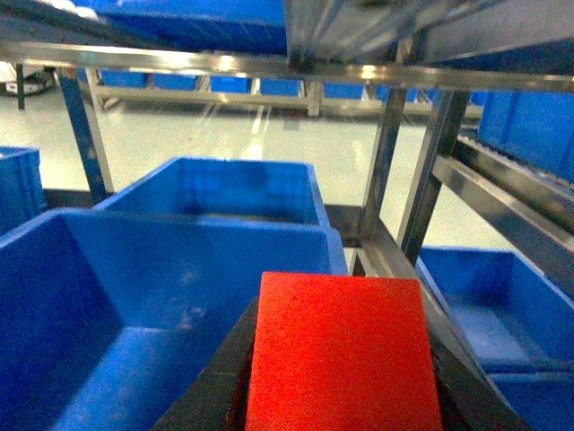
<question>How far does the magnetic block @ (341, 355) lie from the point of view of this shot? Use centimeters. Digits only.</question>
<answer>7</answer>
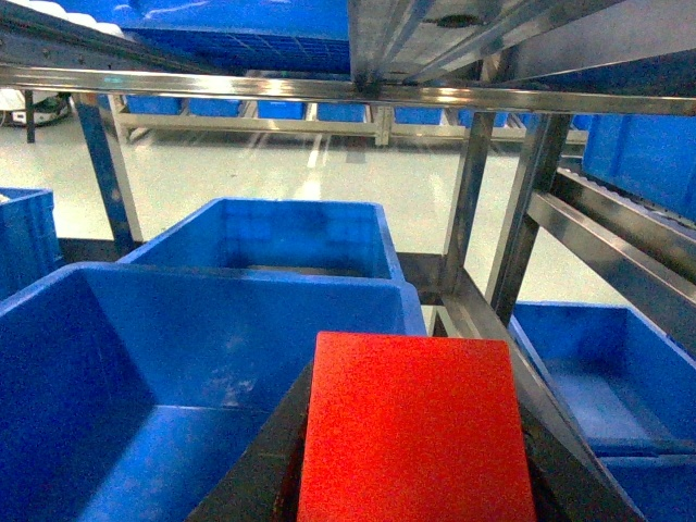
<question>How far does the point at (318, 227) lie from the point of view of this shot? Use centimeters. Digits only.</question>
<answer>87</answer>
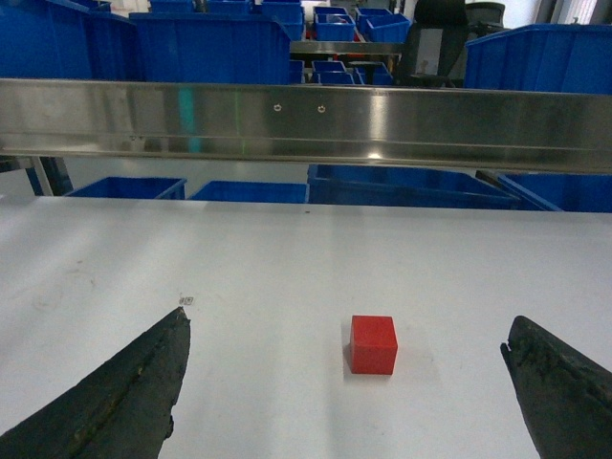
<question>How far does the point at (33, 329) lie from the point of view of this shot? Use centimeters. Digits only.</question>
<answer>37</answer>
